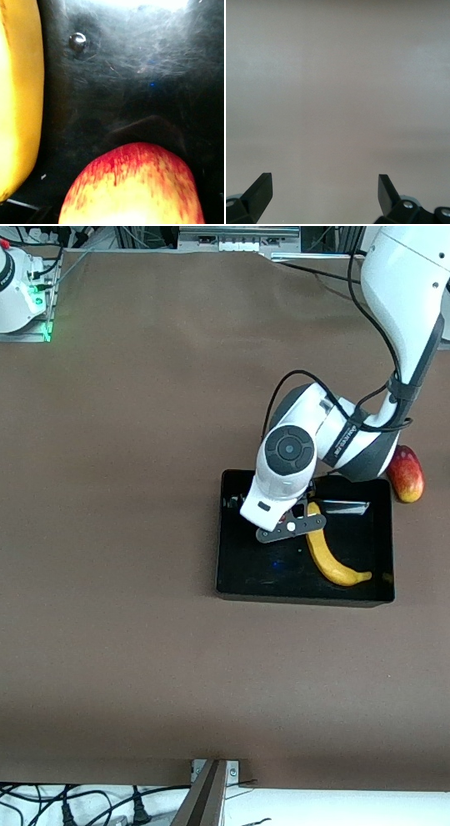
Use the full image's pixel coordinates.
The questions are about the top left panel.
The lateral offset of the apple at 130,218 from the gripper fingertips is 0.2 inches to the right.
